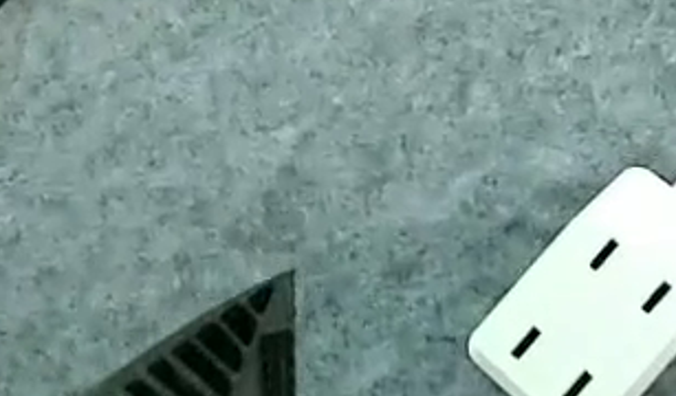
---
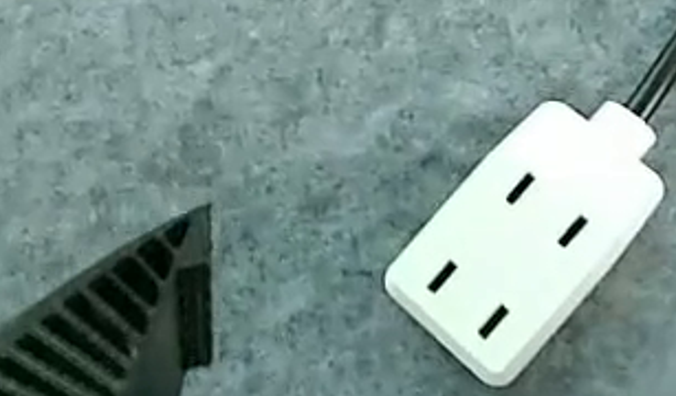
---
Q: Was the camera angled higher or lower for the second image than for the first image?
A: lower
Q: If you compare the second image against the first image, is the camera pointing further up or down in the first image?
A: up
